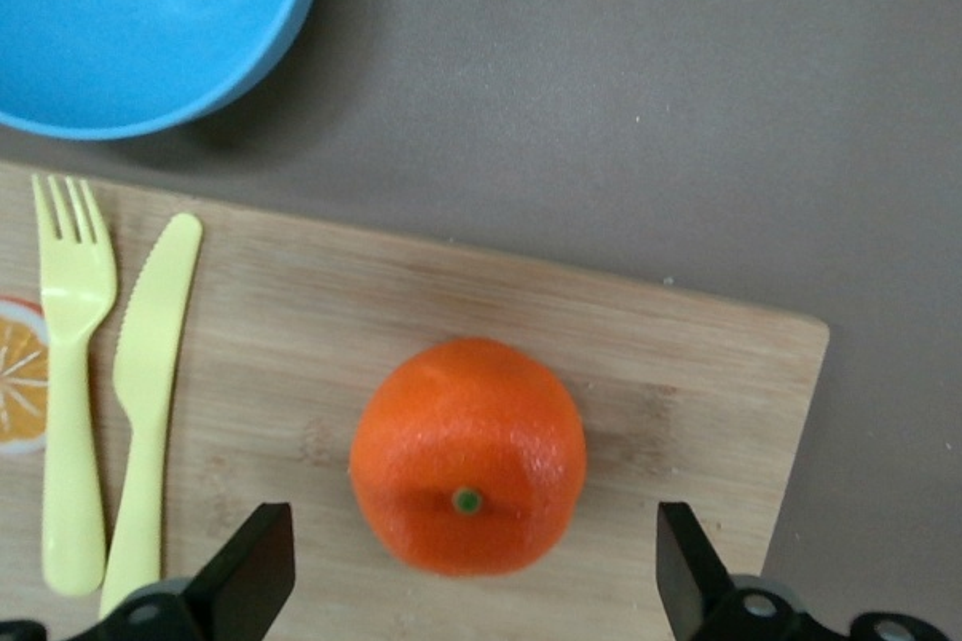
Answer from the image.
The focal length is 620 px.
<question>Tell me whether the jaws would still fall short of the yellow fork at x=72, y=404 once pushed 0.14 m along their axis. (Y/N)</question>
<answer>N</answer>
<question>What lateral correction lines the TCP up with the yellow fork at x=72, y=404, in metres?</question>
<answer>0.150 m to the left, roughly.</answer>
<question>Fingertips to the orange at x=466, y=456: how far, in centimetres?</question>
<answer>Something like 1.7 cm.</answer>
